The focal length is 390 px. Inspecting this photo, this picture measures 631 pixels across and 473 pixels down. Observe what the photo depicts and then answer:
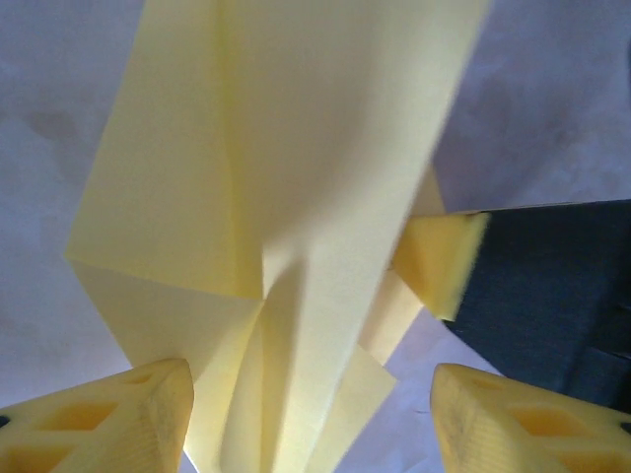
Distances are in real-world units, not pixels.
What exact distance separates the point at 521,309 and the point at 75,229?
120mm

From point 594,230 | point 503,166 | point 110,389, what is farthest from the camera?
point 503,166

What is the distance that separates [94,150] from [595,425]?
0.122 metres

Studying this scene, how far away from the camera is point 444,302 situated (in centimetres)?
11.1

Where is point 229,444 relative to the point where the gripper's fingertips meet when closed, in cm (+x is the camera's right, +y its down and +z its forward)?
(-2.4, 2.6, 1.9)

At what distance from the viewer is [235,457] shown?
0.114m

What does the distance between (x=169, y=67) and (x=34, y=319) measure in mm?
75

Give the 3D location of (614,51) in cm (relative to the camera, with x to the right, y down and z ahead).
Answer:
(15.4, -9.5, 19.4)

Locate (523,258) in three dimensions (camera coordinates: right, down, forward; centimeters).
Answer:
(5.7, 0.5, 10.2)

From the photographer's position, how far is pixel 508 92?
0.164 meters

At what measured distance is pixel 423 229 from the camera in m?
0.124

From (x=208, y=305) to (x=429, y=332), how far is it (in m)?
0.099

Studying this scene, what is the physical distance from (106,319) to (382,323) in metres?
0.092

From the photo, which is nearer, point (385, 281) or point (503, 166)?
point (385, 281)

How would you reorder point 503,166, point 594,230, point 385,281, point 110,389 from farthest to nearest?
point 503,166 → point 385,281 → point 594,230 → point 110,389

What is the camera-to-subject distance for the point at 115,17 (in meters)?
0.098

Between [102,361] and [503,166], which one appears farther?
[503,166]

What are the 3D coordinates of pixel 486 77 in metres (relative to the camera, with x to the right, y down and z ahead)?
(0.073, -0.067, 0.157)

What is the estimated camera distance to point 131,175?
0.104 metres

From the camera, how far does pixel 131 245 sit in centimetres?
10.5

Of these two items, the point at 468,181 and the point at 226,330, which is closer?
the point at 226,330

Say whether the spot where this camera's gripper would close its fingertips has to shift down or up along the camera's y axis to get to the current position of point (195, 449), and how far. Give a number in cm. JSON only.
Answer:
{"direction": "down", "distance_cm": 2.5}

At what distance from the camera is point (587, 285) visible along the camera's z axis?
9.7 centimetres

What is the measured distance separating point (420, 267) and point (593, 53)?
15.6 centimetres

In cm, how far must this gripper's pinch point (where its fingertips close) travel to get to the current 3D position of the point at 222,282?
4.1

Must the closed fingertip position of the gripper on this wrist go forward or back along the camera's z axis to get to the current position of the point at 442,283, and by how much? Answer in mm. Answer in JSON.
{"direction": "forward", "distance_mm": 19}

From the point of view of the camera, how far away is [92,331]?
106 millimetres
